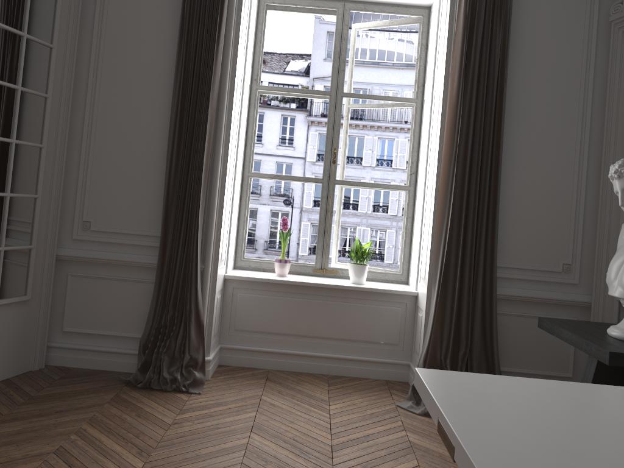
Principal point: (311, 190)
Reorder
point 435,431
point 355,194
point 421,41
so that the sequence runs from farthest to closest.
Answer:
point 355,194 → point 421,41 → point 435,431

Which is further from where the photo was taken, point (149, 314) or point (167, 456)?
point (149, 314)

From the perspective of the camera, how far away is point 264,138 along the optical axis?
7329 millimetres

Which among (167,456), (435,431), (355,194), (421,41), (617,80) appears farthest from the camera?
(355,194)

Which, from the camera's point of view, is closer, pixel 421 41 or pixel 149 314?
pixel 149 314

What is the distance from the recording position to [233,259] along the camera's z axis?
14.5 ft

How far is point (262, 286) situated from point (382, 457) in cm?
168

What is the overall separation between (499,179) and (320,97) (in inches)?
66.5

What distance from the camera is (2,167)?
10.7 feet

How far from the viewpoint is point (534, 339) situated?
3.76m

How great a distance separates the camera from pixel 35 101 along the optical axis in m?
3.48

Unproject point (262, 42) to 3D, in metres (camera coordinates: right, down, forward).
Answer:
(-0.43, -1.28, 4.67)

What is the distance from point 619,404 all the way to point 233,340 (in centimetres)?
298

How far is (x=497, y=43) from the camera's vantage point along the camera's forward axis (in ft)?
12.2

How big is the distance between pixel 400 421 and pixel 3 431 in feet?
7.14

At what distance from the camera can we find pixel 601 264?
11.9 ft

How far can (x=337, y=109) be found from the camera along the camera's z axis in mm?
4489

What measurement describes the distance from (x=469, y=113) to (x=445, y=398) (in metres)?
2.50

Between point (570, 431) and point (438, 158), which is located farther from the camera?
point (438, 158)

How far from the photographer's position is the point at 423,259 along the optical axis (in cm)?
397

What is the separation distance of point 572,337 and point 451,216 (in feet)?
3.97

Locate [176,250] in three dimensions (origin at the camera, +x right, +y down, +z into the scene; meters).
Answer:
(-0.94, 0.41, 3.72)

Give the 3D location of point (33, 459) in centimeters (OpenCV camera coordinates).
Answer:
(-128, 123, 246)
